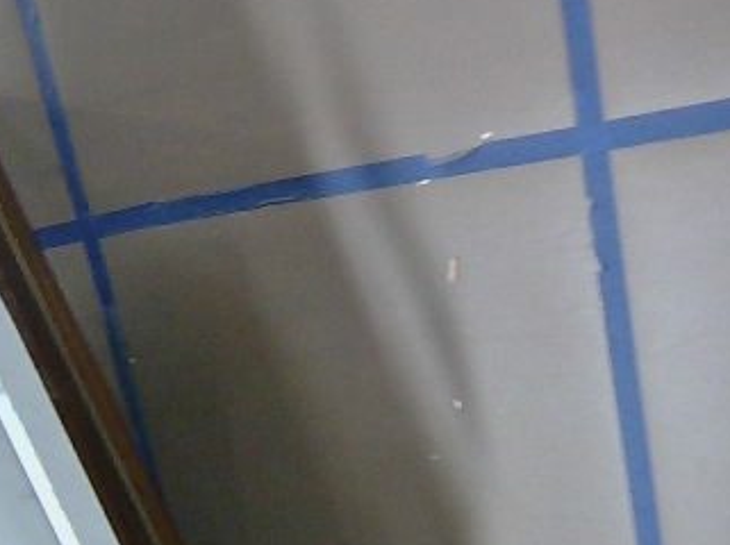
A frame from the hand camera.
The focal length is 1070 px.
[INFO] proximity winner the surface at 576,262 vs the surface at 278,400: The surface at 576,262
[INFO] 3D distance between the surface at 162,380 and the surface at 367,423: 4 inches
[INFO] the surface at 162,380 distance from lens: 19 inches
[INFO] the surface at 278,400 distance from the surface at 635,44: 8 inches
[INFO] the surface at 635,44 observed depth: 13 inches
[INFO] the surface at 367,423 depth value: 17 inches
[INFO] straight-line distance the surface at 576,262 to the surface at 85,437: 9 inches
